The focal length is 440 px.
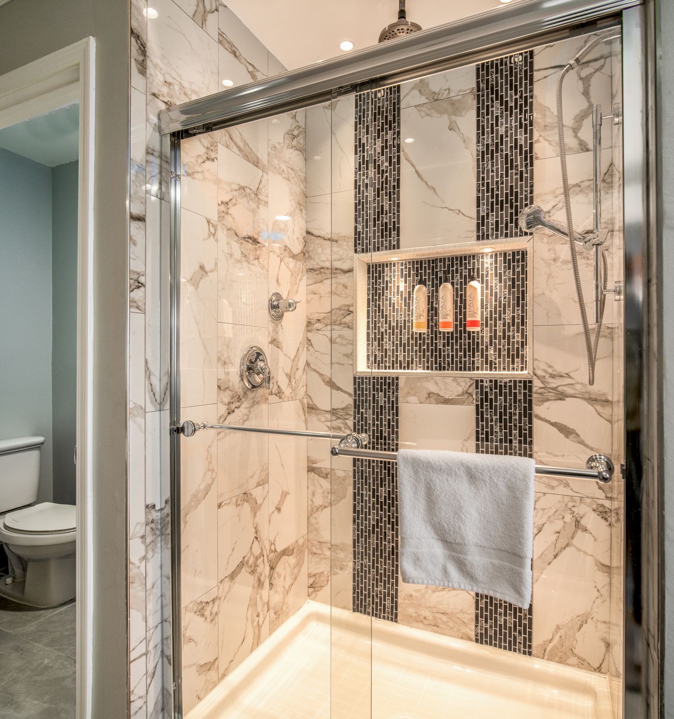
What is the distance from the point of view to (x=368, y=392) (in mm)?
1147

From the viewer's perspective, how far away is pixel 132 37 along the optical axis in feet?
4.13

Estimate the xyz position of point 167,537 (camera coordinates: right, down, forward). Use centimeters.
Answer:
(-54, 57, 140)

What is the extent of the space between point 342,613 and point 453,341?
797mm

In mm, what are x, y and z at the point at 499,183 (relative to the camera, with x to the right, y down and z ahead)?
(387, -419, 1037)

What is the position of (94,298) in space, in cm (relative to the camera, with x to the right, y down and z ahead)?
(-73, -18, 132)

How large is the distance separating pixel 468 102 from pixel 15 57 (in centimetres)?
152

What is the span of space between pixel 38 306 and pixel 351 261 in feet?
7.62

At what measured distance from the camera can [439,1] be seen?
1614mm

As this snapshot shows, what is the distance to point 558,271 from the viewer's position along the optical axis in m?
0.99

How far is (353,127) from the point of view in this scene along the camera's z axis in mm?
1166

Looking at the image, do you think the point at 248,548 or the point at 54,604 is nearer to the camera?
the point at 248,548

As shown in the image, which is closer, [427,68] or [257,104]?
[427,68]

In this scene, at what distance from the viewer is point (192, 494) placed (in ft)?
4.66

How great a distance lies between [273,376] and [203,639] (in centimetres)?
89

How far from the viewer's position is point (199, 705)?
4.58 feet

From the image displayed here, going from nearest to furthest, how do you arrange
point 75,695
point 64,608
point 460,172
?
1. point 460,172
2. point 75,695
3. point 64,608

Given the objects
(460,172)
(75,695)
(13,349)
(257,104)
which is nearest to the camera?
(460,172)

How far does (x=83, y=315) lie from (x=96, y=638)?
96cm

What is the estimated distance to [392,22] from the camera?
5.65ft

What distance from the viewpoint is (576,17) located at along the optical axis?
922mm

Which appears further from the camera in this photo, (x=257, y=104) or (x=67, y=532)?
(x=67, y=532)

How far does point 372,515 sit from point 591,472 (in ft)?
1.74
